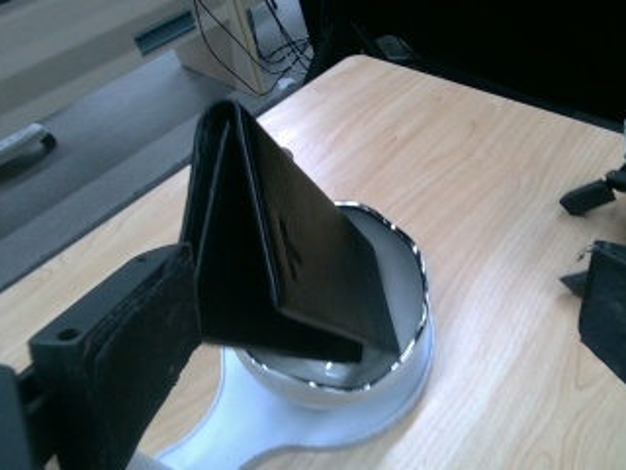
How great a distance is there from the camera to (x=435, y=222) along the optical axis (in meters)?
0.40

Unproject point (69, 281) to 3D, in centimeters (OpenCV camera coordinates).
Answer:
(-24.1, 4.6, 43.8)

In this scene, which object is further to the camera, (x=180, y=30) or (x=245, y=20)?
(x=245, y=20)

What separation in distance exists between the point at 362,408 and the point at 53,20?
4.130 feet

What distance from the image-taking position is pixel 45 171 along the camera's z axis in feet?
5.27

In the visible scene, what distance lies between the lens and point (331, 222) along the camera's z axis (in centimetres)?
24.3

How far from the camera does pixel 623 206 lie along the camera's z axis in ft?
1.22

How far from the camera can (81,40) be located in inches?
46.23

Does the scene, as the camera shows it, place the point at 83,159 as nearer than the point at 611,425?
No

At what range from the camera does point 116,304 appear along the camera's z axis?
0.07 m

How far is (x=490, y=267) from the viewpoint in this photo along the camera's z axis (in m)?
0.36

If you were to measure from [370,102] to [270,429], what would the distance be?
1.341 ft

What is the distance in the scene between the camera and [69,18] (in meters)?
1.13

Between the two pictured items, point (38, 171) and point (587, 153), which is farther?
point (38, 171)

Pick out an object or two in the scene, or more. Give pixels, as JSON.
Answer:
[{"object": "bowl", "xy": [398, 343]}, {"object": "wallet", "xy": [270, 243]}]

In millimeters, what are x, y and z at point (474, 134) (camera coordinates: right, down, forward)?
(185, -115, 474)

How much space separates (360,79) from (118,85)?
5.589 ft

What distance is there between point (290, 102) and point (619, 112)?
105.3 cm
